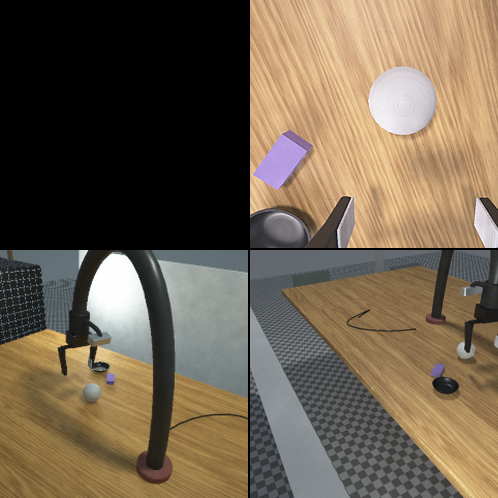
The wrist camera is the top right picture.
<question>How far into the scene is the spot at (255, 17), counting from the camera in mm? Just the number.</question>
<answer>215</answer>
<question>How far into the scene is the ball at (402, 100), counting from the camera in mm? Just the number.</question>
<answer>157</answer>
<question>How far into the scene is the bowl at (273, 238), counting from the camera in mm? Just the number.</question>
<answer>269</answer>
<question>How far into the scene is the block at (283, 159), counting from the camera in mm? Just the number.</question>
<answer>230</answer>
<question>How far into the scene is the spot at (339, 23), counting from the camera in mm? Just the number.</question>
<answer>208</answer>
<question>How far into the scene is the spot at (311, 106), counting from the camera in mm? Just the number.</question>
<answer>231</answer>
